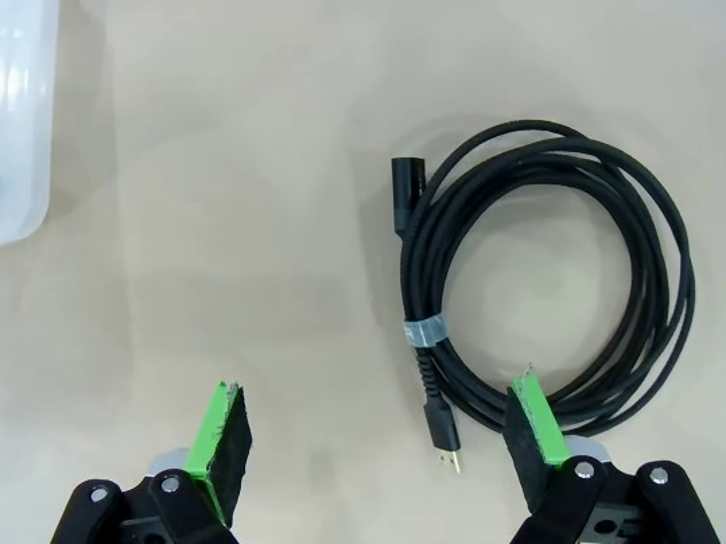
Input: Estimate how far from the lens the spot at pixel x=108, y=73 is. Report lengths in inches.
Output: 8.4 in
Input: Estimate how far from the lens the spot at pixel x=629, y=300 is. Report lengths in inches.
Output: 8.2 in
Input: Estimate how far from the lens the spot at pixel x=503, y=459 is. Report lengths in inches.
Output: 8.6 in
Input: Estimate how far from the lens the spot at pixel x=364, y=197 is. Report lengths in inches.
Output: 8.4 in
